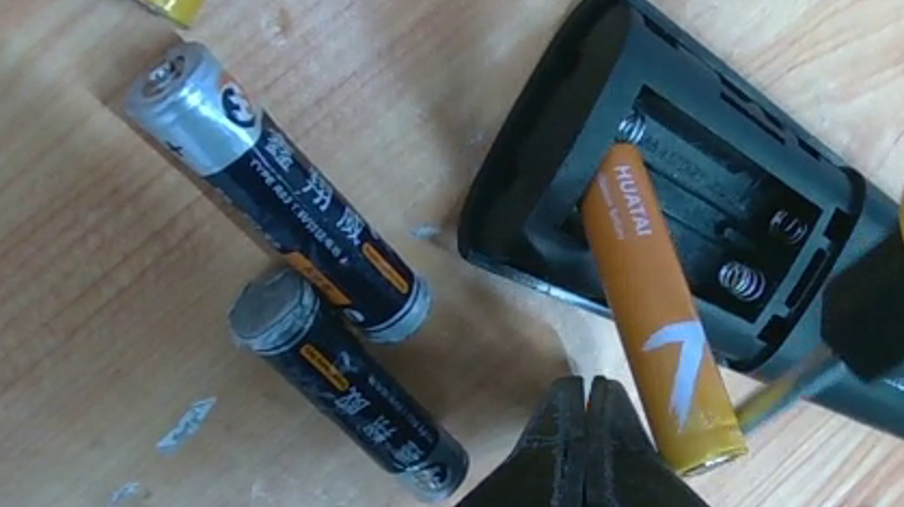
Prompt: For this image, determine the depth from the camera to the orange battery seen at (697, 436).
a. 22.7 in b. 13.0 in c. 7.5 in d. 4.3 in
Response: d.

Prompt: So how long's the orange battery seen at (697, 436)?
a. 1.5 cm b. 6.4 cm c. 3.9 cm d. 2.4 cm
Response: c.

